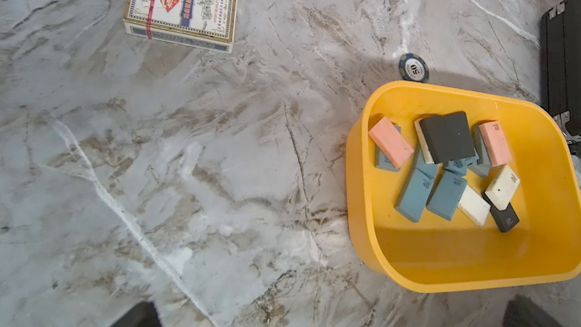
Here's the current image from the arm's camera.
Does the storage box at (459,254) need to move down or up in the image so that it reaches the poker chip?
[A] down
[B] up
[B] up

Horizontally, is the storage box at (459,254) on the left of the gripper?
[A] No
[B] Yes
[A] No

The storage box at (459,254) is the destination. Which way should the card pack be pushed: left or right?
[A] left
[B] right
[B] right

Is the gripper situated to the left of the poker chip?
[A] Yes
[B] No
[A] Yes

